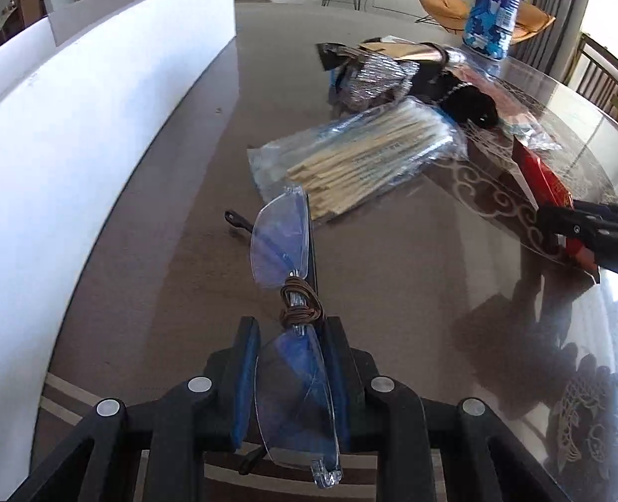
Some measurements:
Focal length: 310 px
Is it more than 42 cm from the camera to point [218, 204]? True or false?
False
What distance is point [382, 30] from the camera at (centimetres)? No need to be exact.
Depth: 38 cm.
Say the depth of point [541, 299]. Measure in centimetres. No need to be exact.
About 15 cm.
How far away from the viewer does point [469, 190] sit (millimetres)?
The camera is 192 mm from point [469, 190].
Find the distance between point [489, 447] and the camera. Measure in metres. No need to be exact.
Roughly 0.05 m from the viewpoint.
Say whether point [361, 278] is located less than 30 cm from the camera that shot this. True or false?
True
